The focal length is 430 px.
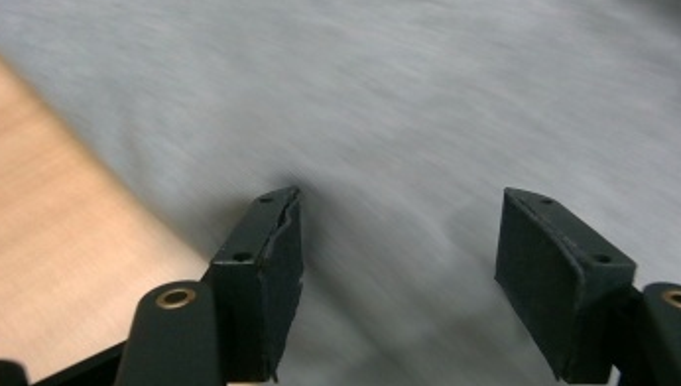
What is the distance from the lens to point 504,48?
0.496ft

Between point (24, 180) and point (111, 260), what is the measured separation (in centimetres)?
4.4

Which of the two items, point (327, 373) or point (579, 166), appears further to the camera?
point (579, 166)

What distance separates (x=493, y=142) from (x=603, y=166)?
3.1 cm

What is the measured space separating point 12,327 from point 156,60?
3.93 inches

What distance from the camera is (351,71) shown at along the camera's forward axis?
0.489 ft

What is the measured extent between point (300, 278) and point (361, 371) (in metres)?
0.02

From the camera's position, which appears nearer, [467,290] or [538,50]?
[467,290]

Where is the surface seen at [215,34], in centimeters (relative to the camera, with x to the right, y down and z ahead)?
(-4.9, -6.2, 16.8)

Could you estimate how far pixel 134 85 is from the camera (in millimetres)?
158

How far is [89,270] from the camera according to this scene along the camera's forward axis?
0.13 m

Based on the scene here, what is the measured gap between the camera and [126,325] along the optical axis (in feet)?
0.40

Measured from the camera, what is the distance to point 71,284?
126 millimetres

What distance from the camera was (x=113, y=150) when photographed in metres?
0.14

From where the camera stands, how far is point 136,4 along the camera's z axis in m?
0.18

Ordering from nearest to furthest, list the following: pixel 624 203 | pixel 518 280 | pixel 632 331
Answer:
1. pixel 632 331
2. pixel 518 280
3. pixel 624 203

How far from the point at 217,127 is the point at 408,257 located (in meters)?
0.08

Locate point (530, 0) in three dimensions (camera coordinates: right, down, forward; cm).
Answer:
(7.4, -7.5, 16.3)

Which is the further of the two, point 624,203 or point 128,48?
point 128,48

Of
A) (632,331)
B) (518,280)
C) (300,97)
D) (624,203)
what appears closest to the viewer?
(632,331)

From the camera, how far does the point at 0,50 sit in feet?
0.55

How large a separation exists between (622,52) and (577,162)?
0.06 m

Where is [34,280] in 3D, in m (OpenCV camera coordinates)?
(-0.089, 0.026, 0.127)
